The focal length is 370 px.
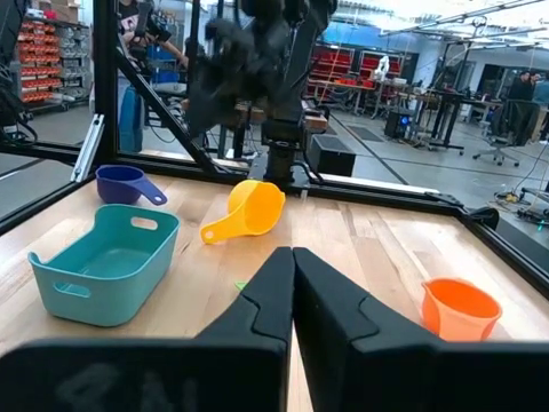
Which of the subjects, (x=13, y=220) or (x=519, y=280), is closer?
(x=13, y=220)

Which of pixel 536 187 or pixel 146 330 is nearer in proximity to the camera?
pixel 146 330

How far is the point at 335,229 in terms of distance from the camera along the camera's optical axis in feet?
2.032

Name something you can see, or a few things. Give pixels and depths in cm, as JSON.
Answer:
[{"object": "yellow cup", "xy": [253, 208], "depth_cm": 52.8}]

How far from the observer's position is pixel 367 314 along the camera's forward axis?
6.9 cm

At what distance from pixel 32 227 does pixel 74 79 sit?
5.379 meters

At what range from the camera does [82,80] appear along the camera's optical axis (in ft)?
16.729

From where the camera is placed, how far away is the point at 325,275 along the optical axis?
8.8cm

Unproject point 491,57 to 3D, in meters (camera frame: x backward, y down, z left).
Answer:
(-4.759, -1.844, -2.689)

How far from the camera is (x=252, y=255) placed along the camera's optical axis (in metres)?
0.495

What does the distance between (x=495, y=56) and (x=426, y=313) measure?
541.3cm

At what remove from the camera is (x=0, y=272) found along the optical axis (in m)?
0.377

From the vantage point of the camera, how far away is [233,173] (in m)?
0.751

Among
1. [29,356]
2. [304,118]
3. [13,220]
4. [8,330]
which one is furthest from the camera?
[304,118]

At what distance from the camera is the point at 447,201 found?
785 mm

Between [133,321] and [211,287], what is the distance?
0.095m

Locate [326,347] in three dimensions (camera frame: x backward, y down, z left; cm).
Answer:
(-7.3, 2.7, -1.0)

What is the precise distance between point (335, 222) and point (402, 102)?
16.159ft
